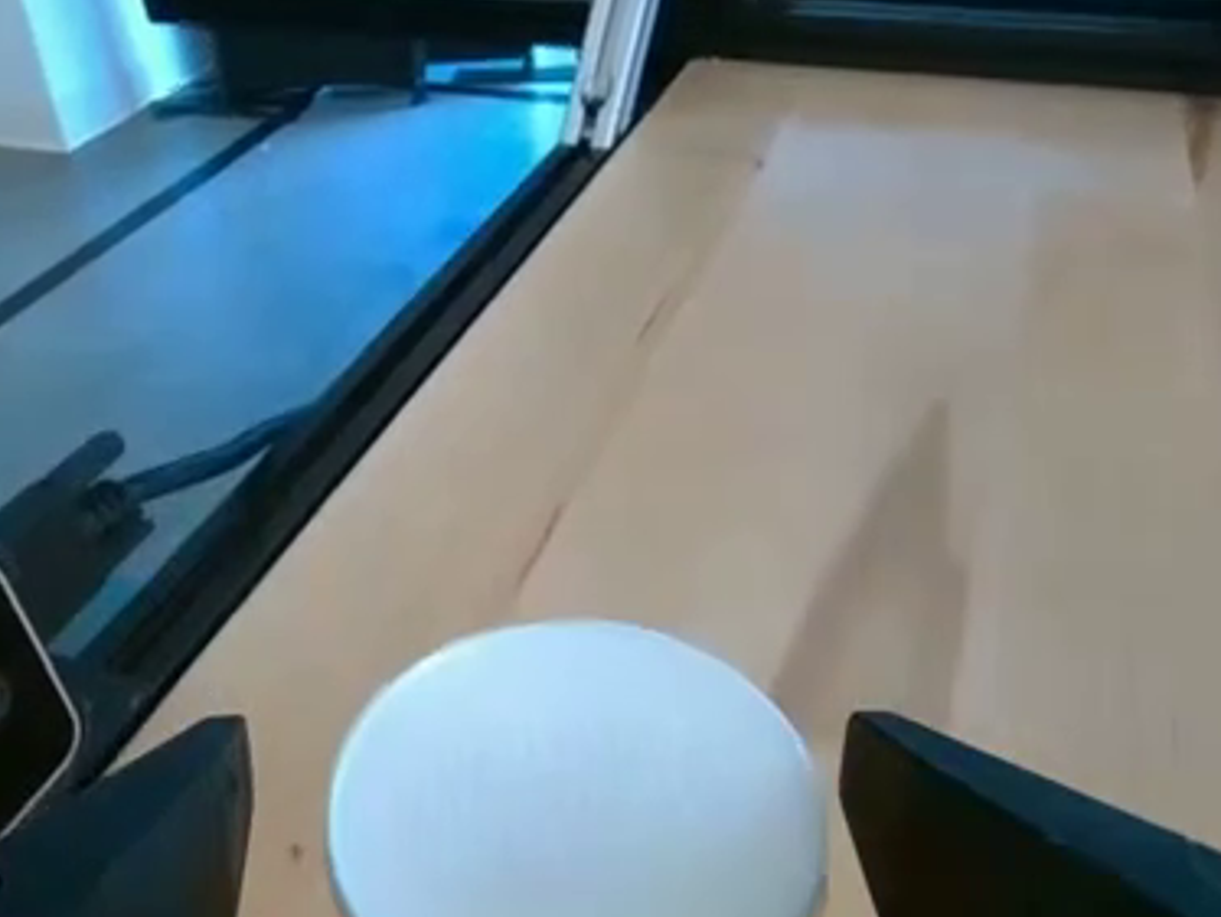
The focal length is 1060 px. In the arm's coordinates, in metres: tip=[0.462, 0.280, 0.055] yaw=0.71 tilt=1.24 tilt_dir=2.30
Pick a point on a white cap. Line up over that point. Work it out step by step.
White cap: pixel (576, 833)
Where the gripper would land: (561, 755)
Gap right in the picture ≈ 0.000 m
Gap up in the picture ≈ -0.015 m
Picture right, in the arm's axes = (cos(yaw), sin(yaw)) = (cos(0.71), sin(0.71)) = (0.758, 0.652)
Picture up, in the arm's axes = (-sin(yaw), cos(yaw)) = (-0.652, 0.758)
Move = gap right * picture right + gap up * picture up = 0.000 * (0.758, 0.652) + (-0.015) * (-0.652, 0.758) = (0.010, -0.011) m
Goal = tip + move = (0.462, 0.280) + (0.010, -0.011) = (0.472, 0.269) m
Distance to move = sqrt(0.010^2 + (-0.011)^2) = 0.015 m
Lined up to begin with (within 0.02 m)? 0.015 < 0.02, so yes
